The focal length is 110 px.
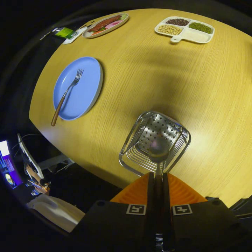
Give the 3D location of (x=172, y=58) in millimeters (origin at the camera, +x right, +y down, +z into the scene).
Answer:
(90, -181, 206)

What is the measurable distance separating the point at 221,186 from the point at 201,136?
180 millimetres

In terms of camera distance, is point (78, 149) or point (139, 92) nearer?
point (139, 92)

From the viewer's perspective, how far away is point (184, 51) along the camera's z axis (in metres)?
0.192

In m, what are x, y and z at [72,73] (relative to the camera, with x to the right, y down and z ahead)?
(-0.192, -0.193, 0.308)

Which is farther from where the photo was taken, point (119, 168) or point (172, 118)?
point (119, 168)

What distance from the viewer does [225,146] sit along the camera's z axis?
0.172m

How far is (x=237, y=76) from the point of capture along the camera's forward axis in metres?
0.144

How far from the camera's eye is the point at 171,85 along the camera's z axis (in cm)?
21.2

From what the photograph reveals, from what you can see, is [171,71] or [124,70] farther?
[124,70]

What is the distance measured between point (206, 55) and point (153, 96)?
7.08 inches

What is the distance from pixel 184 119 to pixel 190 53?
18.8 cm

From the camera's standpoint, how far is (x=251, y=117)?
13.8cm

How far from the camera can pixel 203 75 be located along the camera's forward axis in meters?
0.181

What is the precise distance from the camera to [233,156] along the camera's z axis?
0.163 m

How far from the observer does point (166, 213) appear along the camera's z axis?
0.055 meters

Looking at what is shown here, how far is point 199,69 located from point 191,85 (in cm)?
5.4

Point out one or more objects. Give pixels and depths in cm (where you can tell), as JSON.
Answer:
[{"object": "blue plate", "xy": [87, 94], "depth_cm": 28.8}, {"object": "fork", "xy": [67, 92], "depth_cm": 32.2}, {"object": "wooden table", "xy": [213, 94], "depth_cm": 17.6}, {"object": "metal spoon", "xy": [157, 150]}, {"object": "wire cutlery holder", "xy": [174, 134]}]
